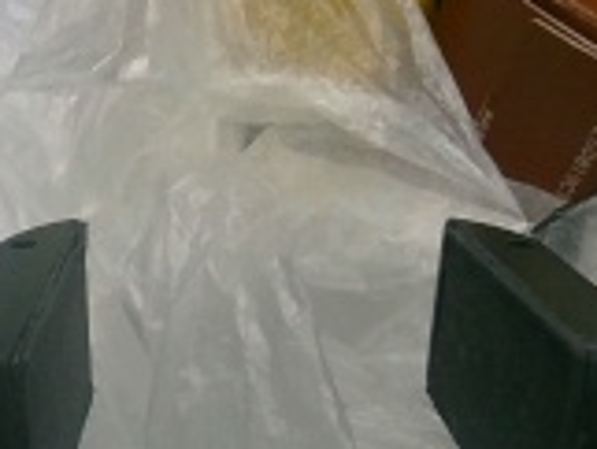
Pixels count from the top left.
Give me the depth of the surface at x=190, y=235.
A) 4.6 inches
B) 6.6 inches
A) 4.6 inches
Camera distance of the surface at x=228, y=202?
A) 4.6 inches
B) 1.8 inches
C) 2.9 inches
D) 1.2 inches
A) 4.6 inches
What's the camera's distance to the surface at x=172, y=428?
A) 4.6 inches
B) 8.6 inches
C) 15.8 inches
A) 4.6 inches
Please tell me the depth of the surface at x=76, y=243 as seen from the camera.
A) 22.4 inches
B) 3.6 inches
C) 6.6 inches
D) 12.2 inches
B) 3.6 inches
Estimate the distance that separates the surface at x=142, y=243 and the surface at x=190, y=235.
0.3 inches.
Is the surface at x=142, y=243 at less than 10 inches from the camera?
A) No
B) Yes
B) Yes
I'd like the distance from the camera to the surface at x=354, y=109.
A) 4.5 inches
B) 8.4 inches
A) 4.5 inches
